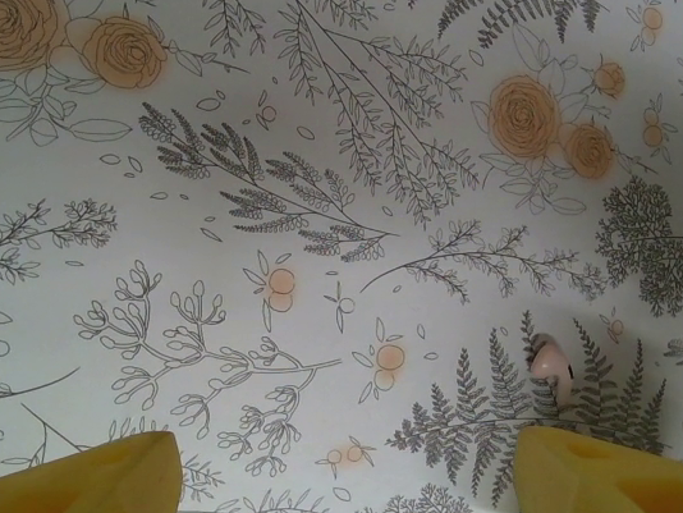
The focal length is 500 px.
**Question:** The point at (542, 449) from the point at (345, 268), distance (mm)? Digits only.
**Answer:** 135

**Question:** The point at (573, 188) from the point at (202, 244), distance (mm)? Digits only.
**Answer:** 179

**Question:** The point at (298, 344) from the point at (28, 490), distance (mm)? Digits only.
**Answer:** 140

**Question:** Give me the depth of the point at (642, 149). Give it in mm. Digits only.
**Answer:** 260

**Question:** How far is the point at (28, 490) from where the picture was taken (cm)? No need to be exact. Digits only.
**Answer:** 7

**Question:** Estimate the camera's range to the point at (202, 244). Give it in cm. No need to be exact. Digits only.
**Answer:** 19

